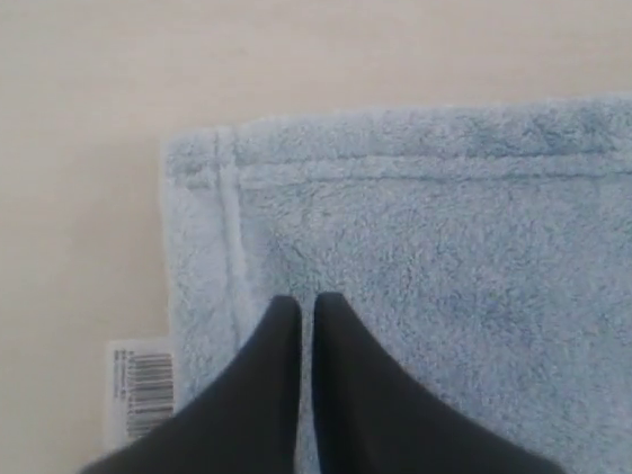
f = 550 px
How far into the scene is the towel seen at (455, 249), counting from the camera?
0.164m

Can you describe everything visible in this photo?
A light blue, fluffy cloth with a stitched hem lies flat on a pale surface. A white label with dark bars sticks out from under its left edge. Two dark, blurry gripper fingers reach in from the bottom.

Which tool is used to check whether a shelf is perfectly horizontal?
A spirit level

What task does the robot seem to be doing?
It seems to be about to grasp or fold the fabric item.

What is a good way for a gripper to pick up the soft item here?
Pinch it by a corner or hem

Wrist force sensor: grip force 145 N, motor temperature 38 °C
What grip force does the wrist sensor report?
The wrist sensor reports a grip force of 145 N.

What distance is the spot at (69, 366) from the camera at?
0.168m

